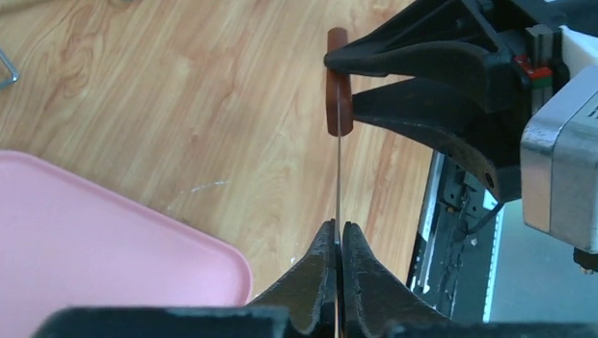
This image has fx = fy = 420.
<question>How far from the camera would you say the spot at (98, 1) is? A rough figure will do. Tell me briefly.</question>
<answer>Roughly 36 cm from the viewpoint.</answer>
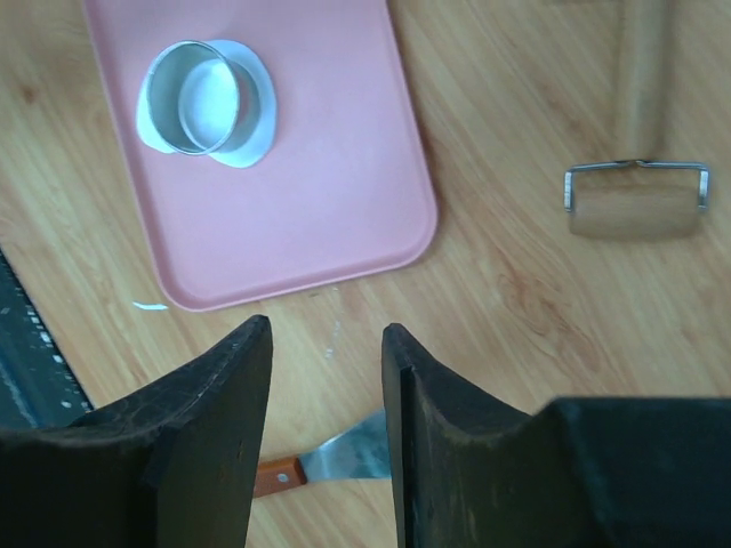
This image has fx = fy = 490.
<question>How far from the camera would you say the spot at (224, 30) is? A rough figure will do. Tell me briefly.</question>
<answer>Roughly 34 cm from the viewpoint.</answer>
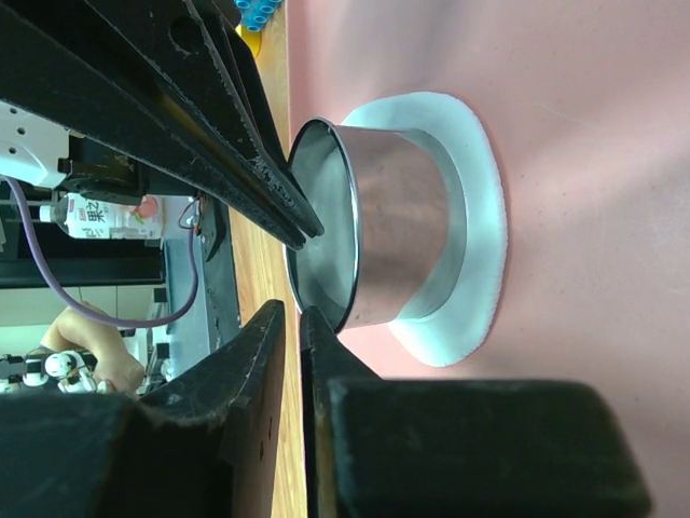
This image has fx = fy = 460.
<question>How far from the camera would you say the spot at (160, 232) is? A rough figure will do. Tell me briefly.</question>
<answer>Roughly 92 cm from the viewpoint.</answer>
